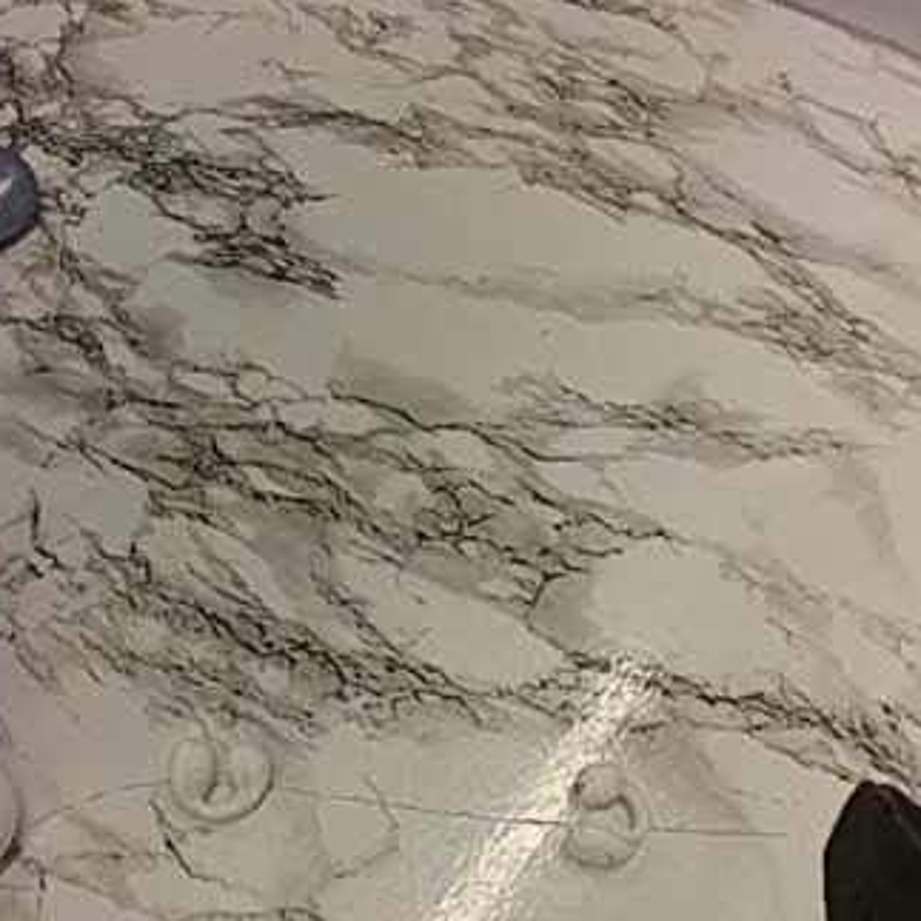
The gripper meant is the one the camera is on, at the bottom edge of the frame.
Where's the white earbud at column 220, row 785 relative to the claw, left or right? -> The side of the gripper that the white earbud at column 220, row 785 is on is the left.
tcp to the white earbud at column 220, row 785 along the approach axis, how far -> Measured along the approach axis, the fingertips are short of the white earbud at column 220, row 785 by 123 millimeters.
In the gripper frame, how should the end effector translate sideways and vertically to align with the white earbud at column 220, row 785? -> Aligning the claw with the white earbud at column 220, row 785 in the gripper's frame takes 37 millimeters left and 123 millimeters down.
